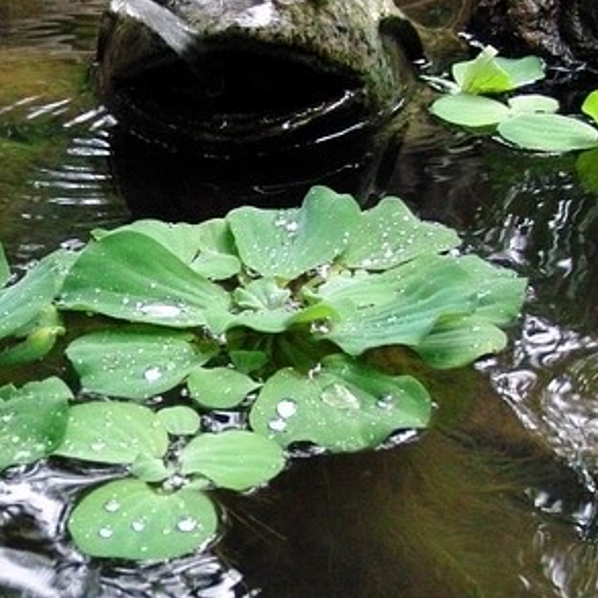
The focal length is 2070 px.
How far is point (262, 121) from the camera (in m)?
0.98
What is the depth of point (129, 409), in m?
0.73
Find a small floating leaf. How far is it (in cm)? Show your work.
Location: (339, 407)
Edge pixels: (250, 413), (431, 405)
Size in pixels = √((431 − 250)² + (413 − 405)²) = 181 px
Physical size ≈ 6.4 cm
Depth = focal length × physical size ÷ size in pixels = 2070 × 6.4 ÷ 181 = 73.2 cm
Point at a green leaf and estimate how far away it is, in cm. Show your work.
Location: (413, 301)
Edge pixels: (309, 317), (523, 280)
Size in pixels = √((523 − 309)² + (317 − 280)²) = 217 px
Physical size ≈ 8.0 cm
Depth = focal length × physical size ÷ size in pixels = 2070 × 8.0 ÷ 217 = 76.3 cm
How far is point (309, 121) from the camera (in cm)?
98.3
